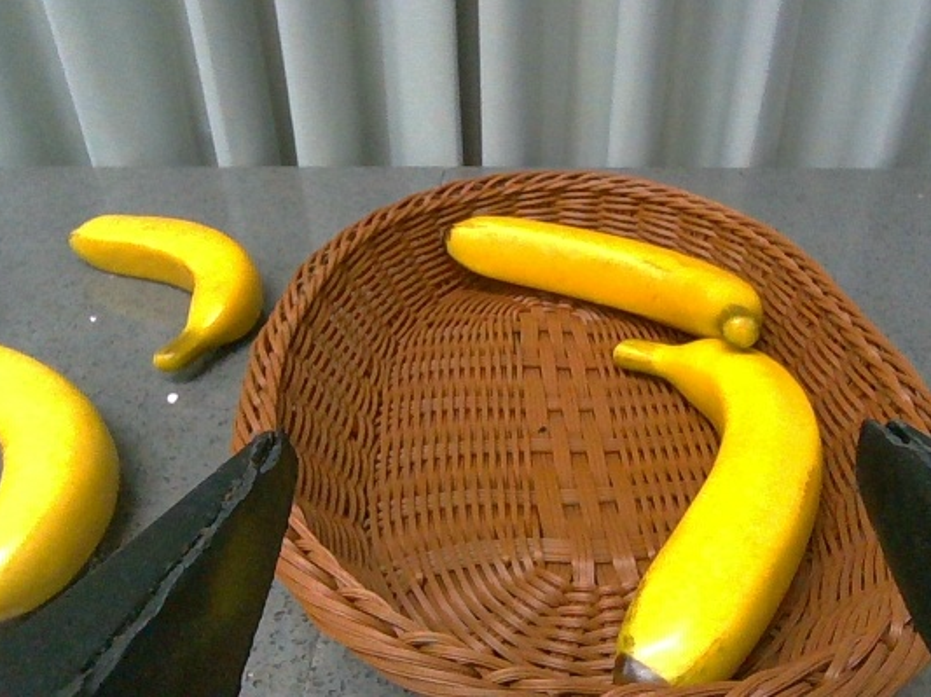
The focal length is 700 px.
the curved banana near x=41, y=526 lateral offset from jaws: 17cm left
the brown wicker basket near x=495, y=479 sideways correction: 1cm left
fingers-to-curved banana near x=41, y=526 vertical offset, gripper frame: 13cm down
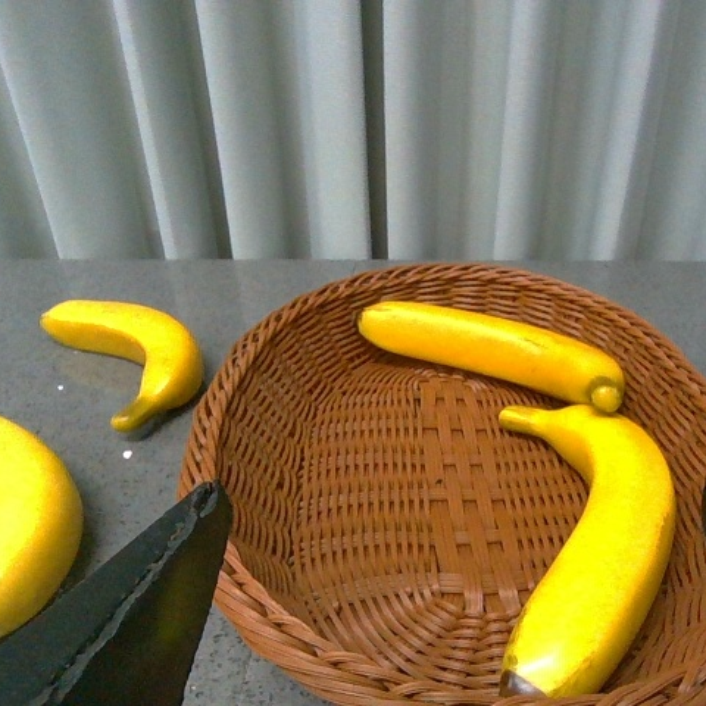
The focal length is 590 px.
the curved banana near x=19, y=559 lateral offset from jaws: 17cm left
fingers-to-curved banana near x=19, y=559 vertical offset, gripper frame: 13cm down
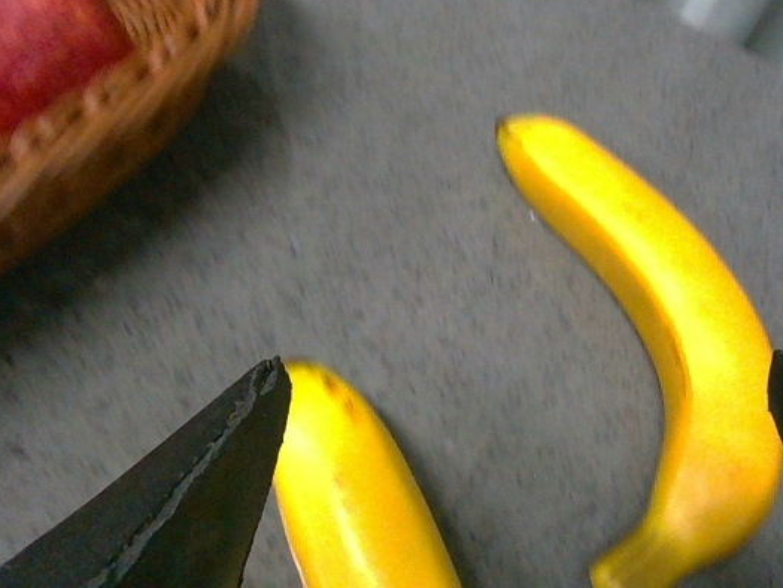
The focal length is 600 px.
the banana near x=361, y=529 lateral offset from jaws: 3cm left
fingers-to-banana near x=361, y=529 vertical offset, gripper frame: 7cm down
